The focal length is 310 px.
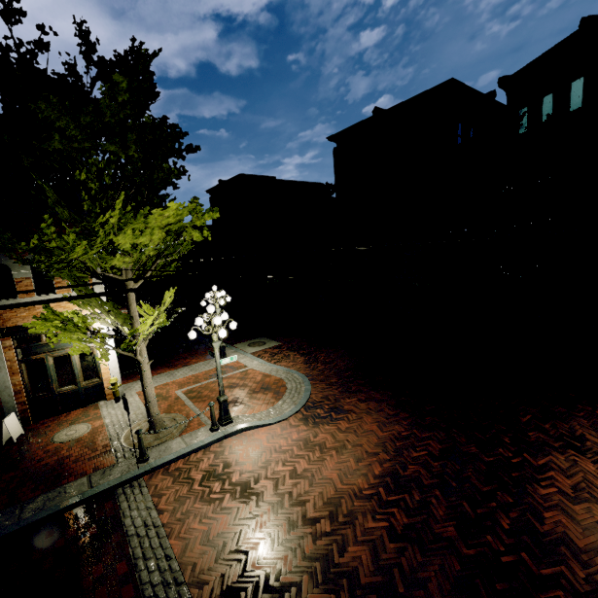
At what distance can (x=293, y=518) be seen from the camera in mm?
6141

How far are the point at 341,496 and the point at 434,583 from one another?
2.17 metres

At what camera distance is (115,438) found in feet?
30.2

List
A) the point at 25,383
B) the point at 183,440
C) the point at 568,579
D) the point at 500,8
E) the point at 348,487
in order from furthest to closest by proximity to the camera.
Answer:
the point at 500,8 > the point at 25,383 > the point at 183,440 > the point at 348,487 > the point at 568,579

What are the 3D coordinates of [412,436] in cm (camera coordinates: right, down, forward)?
(309, 373, 847)

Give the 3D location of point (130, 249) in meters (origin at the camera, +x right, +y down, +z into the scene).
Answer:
(-4.03, -1.19, 7.44)

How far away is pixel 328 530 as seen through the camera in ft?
19.1

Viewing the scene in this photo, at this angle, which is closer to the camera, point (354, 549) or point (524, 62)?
point (354, 549)

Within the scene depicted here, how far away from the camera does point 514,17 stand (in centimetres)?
6814

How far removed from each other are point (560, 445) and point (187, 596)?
28.6 ft

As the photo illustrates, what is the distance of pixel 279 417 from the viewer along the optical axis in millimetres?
9786

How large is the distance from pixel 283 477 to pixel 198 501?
1.90 m

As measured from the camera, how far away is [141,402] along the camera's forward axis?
37.5 ft

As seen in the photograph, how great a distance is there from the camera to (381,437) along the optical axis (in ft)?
28.0

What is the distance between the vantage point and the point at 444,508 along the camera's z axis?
6131mm

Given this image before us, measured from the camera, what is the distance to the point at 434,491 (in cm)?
655

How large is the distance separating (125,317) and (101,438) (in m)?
4.29

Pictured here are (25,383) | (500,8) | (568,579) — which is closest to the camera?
(568,579)

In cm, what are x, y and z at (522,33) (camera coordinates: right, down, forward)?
(4873, -5794, 6838)

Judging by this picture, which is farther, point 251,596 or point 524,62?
point 524,62

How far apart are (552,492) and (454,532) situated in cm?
245

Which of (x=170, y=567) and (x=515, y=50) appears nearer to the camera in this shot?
(x=170, y=567)

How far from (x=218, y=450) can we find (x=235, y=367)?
19.4ft
